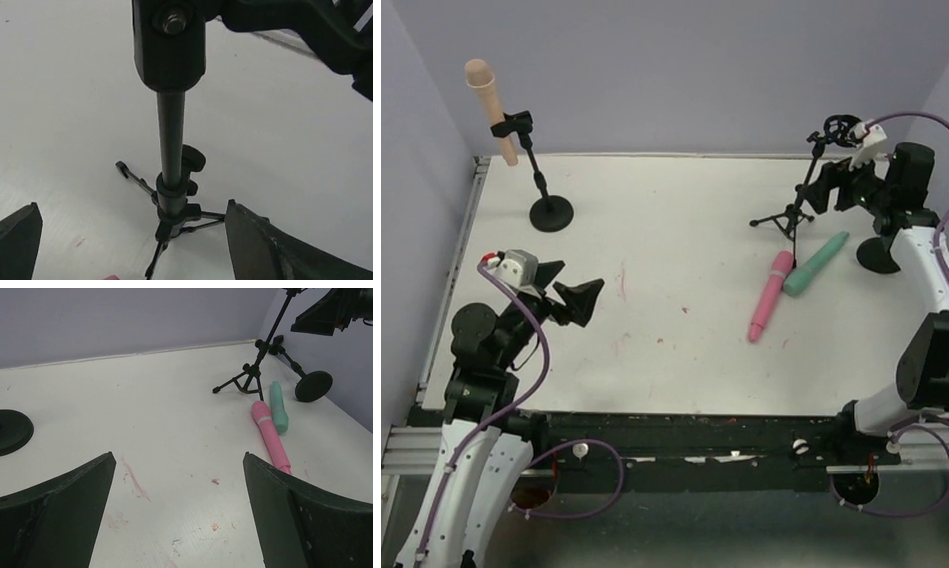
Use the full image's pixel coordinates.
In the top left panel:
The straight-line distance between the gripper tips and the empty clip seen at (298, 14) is 9.1 cm.
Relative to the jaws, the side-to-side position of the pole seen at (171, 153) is 1.7 cm right.
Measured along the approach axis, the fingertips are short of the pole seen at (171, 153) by 3.3 cm.
